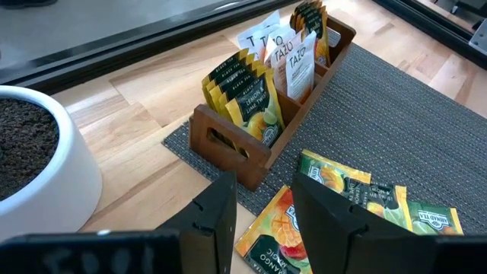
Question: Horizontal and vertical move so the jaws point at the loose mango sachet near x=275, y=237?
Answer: 0.015 metres right, 0.095 metres down.

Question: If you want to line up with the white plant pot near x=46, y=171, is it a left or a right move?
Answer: Left.

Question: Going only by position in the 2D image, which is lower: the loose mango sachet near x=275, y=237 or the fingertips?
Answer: The loose mango sachet near x=275, y=237.

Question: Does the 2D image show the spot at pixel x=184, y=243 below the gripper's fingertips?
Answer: Yes.

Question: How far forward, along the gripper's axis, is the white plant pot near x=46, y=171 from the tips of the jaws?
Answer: Around 0.024 metres.

